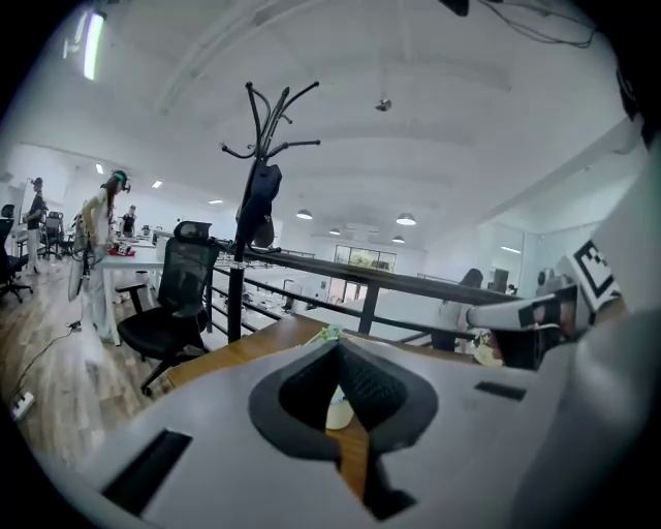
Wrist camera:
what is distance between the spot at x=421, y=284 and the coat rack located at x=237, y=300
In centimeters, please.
75.8
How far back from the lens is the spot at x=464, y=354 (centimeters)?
50.4
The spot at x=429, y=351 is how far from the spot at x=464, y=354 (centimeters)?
17.6
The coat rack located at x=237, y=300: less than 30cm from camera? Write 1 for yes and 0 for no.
0
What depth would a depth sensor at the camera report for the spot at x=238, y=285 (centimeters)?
47.7
